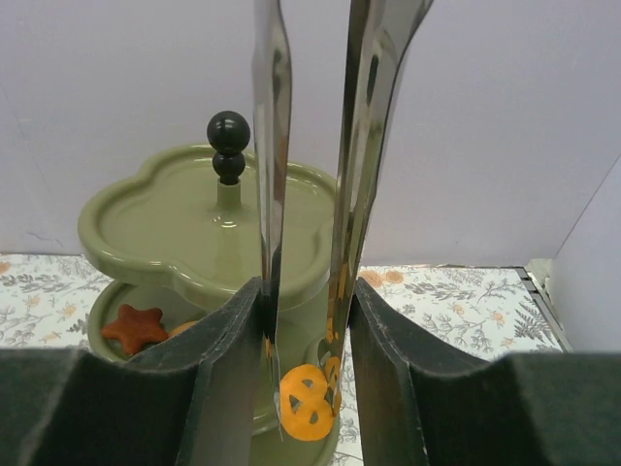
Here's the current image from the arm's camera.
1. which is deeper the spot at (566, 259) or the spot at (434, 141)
the spot at (566, 259)
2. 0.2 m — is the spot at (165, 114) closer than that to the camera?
no
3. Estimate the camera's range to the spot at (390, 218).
about 0.583 m
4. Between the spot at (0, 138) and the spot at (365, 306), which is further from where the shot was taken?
the spot at (0, 138)
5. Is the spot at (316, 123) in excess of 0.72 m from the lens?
no
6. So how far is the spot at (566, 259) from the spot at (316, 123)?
about 0.470 m
